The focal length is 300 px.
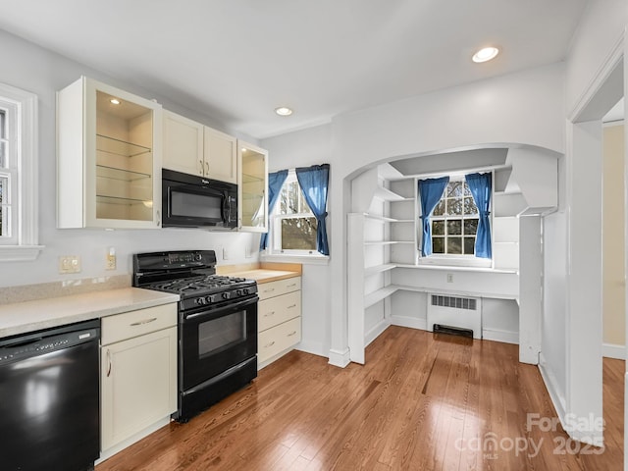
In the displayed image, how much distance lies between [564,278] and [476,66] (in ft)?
5.60

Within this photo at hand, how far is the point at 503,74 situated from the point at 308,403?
10.1 ft

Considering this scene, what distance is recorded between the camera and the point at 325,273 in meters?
3.40

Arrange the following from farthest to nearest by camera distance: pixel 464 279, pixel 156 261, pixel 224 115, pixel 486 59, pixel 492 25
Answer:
pixel 464 279
pixel 224 115
pixel 156 261
pixel 486 59
pixel 492 25

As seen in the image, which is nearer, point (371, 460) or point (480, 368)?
point (371, 460)

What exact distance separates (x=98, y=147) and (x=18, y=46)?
0.73 m

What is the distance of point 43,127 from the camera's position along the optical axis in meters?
2.04

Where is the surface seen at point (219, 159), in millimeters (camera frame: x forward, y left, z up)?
(2871, 911, 731)

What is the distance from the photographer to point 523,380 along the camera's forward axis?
2.81 meters

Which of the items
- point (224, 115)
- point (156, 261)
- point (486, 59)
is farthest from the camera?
point (224, 115)

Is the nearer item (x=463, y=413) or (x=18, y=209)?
(x=18, y=209)

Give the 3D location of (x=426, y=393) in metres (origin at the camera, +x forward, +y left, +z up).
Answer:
(2.59, -0.97, -1.37)

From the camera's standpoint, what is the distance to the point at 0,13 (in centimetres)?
172

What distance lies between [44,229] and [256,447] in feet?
6.72

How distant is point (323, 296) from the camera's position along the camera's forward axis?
3416 millimetres

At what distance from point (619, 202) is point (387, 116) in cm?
279

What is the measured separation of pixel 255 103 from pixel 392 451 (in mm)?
3049

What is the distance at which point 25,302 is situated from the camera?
1.91 metres

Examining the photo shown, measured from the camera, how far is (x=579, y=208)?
2.00 m

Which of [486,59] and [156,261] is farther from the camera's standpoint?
[156,261]

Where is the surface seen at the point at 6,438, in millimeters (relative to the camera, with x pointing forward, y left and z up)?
(1409, 1452, -956)

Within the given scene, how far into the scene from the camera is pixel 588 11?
1672mm

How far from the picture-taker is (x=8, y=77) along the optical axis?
190cm
